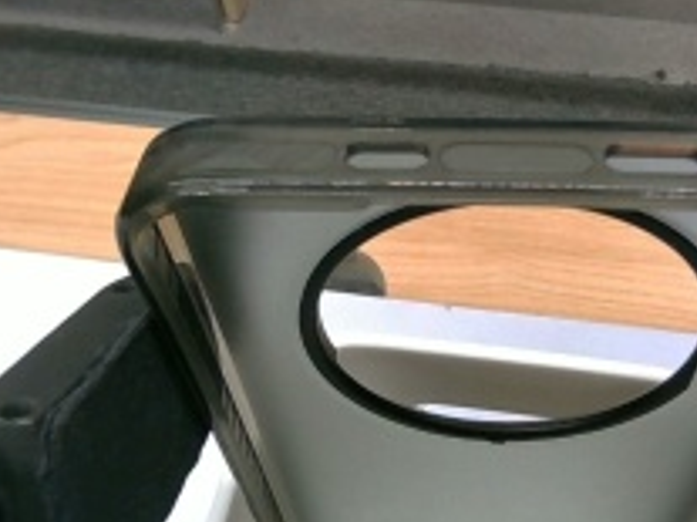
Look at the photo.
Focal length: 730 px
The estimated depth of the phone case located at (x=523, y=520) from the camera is 10 centimetres.
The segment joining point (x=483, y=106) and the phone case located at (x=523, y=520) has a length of 126 centimetres.
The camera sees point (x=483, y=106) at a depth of 131 centimetres.
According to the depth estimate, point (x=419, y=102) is 133 centimetres from the camera.
